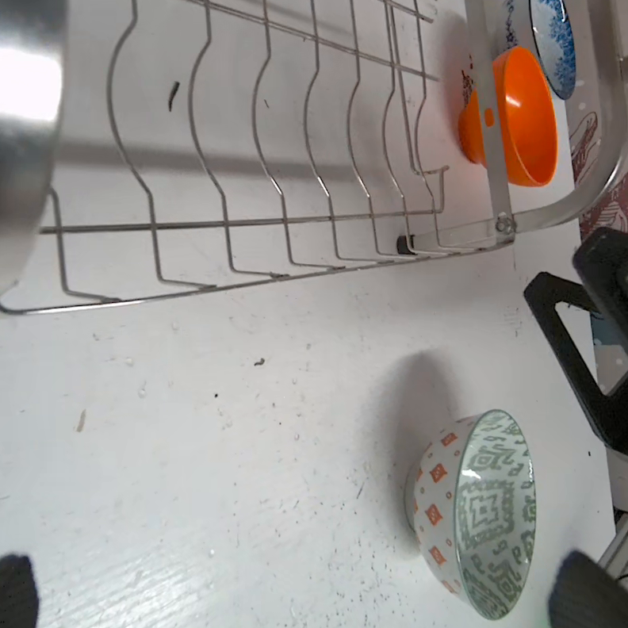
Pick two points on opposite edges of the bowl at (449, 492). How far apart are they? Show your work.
Physical size ~ 12.1 cm
Edge pixels: (451, 426), (509, 610)
Apparent size = sqrt((509 - 451)**2 + (610 - 426)**2) = 193 px
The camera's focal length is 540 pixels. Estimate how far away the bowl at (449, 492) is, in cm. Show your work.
Distance = focal length * physical size / apparent size = 540 * 12.1 / 193 = 33.9 cm
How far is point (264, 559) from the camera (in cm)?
27.7
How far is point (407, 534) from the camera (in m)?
0.37
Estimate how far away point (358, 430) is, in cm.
34.1
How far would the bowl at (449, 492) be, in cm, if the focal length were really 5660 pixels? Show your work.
Distance = focal length * physical size / apparent size = 5660 * 12.1 / 193 = 354.8 cm
